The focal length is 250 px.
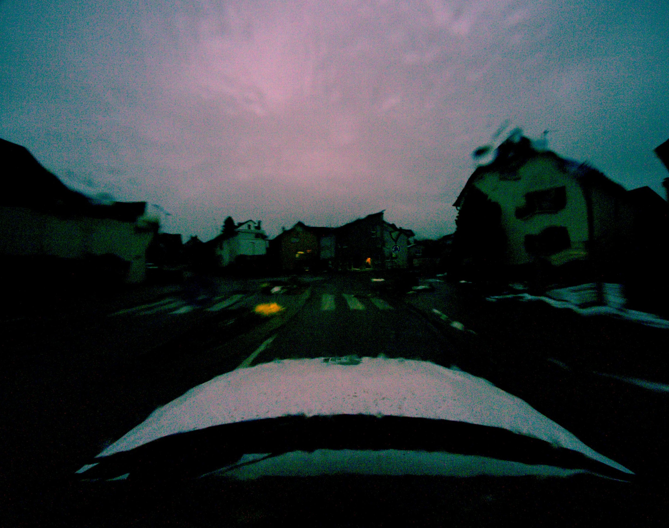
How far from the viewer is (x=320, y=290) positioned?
13910 millimetres

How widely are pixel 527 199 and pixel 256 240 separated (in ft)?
124

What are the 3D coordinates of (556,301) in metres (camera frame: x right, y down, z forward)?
(6.90, 1.21, 7.94)

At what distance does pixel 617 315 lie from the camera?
18.9 feet

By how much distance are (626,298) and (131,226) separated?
90.5ft

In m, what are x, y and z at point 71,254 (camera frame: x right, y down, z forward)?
(-19.32, -0.57, 18.05)

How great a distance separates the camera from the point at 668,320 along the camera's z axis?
5.03 m

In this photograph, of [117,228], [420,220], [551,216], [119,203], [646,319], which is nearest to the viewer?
[646,319]

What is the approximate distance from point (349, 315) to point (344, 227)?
125ft

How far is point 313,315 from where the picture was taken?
7.30m

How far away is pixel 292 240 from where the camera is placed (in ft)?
192

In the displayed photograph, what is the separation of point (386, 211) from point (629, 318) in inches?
452

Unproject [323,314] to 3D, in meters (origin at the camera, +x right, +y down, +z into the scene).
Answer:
(-0.49, 1.54, 7.52)

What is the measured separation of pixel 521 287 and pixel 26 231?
29525mm

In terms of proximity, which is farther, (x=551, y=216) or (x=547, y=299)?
(x=551, y=216)

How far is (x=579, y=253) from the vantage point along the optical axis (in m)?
14.9

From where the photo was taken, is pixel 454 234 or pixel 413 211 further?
pixel 454 234

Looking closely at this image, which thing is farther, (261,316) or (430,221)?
(430,221)

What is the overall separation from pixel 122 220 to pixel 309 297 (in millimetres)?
18597

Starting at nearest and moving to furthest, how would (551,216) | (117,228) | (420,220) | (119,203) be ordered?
(420,220), (551,216), (117,228), (119,203)

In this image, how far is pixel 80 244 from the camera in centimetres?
1836

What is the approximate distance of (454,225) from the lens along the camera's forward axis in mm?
18383

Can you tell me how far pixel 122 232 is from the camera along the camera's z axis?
64.5ft
